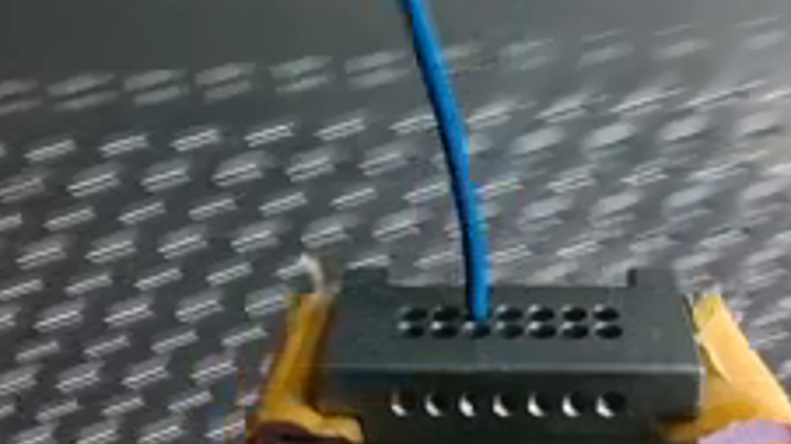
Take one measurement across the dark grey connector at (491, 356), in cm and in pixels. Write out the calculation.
Physical size ≈ 4.1 cm
Endpoints: (320, 356), (698, 356)
Size in the image = 698 − 320 = 378 px
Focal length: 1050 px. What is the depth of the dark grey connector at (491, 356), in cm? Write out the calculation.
Distance from the camera = focal length × physical size ÷ size in the image = 1050 × 4.1 ÷ 378 = 11.4 cm
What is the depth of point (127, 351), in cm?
30.6
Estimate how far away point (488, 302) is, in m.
0.122
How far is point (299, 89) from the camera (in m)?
0.278
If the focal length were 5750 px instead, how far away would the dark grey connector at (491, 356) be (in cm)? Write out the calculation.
Distance from the camera = focal length × physical size ÷ size in the image = 5750 × 4.1 ÷ 378 = 62.4 cm
